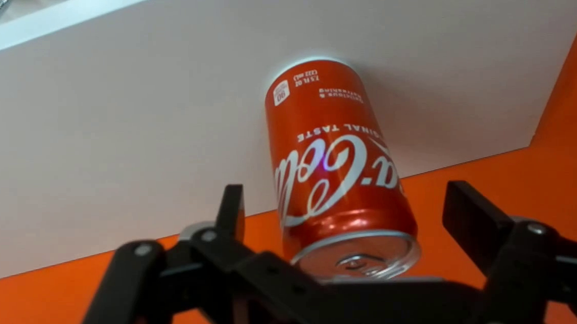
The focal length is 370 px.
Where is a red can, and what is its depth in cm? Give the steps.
Position in the image: (332, 108)
Edge pixels: (274, 179), (394, 163)
Span in the image = √((394 − 274)² + (179 − 163)²) = 121 px
Actual span ≈ 5.3 cm
Distance = focal length × actual span / span in the image = 370 × 5.3 / 121 = 16.2 cm
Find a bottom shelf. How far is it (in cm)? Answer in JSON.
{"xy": [123, 114], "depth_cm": 21.2}
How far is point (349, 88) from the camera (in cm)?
18.4
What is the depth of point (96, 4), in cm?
17.3
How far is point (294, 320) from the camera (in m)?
0.08
